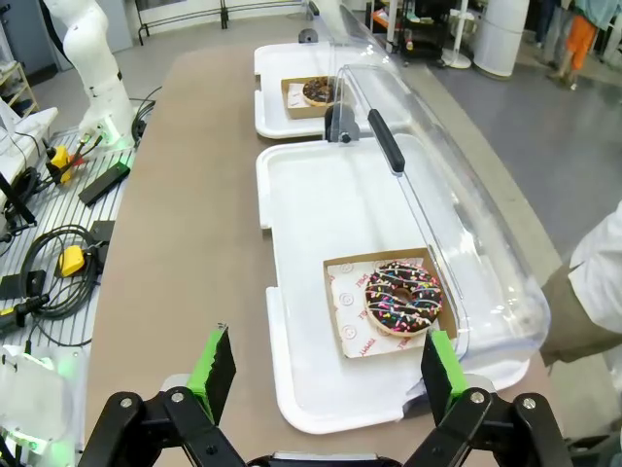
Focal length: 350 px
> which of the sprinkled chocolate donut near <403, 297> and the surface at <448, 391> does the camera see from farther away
sprinkled chocolate donut near <403, 297>
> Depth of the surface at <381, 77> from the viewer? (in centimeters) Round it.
44
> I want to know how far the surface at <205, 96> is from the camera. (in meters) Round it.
0.77
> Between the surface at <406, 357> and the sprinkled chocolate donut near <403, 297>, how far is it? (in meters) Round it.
0.07
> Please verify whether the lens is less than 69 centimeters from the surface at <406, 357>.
Yep
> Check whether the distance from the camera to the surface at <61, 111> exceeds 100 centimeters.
Yep
